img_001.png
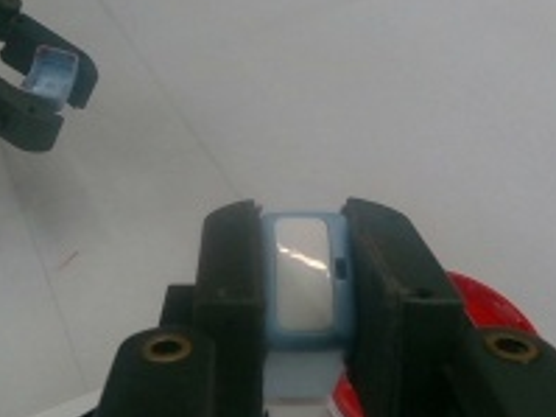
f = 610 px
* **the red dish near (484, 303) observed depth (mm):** 223
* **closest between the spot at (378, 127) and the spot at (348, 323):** spot at (348, 323)
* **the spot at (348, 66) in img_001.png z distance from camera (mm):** 355
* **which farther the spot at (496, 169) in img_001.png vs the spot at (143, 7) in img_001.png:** spot at (143, 7) in img_001.png
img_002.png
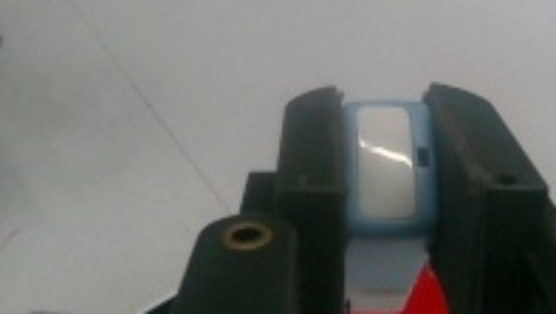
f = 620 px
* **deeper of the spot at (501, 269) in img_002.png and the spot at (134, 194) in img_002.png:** spot at (134, 194) in img_002.png
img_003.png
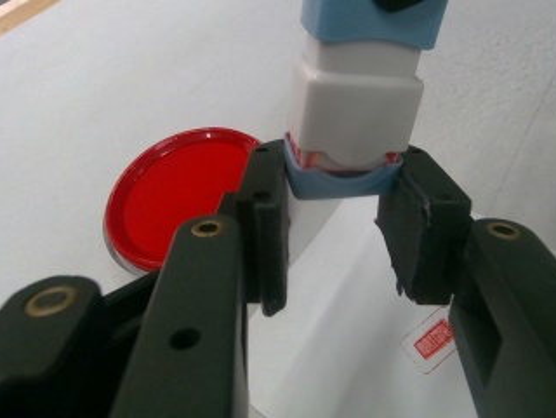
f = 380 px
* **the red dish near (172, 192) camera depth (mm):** 172
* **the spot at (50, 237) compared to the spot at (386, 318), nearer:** spot at (386, 318)
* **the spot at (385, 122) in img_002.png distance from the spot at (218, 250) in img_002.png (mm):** 36
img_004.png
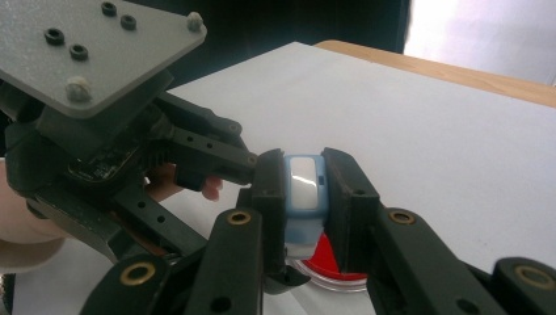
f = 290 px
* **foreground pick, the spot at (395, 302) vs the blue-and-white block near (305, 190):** spot at (395, 302)
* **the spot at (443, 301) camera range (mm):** 46
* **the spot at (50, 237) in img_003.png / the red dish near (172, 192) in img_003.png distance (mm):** 67
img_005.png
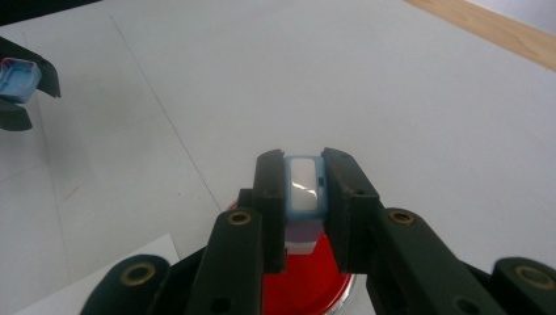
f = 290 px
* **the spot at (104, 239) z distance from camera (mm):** 175
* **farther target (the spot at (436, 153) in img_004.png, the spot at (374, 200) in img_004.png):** spot at (436, 153) in img_004.png
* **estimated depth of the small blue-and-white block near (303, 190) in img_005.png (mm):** 89
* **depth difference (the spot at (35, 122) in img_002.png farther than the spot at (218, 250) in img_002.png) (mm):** 248
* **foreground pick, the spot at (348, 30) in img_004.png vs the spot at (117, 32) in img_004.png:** spot at (117, 32) in img_004.png
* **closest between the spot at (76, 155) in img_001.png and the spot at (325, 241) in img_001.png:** spot at (325, 241) in img_001.png
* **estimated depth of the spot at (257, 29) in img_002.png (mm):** 347
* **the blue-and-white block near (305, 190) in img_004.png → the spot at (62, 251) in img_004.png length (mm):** 255
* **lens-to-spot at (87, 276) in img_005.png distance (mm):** 163
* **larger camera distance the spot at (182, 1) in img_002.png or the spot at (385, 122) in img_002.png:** spot at (182, 1) in img_002.png
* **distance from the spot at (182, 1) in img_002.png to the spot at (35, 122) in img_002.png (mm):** 118
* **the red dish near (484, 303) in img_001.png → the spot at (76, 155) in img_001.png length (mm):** 204
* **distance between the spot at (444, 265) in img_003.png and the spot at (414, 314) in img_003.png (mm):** 60
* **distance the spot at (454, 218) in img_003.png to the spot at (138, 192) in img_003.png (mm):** 142
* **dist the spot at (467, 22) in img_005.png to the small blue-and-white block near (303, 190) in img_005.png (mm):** 364
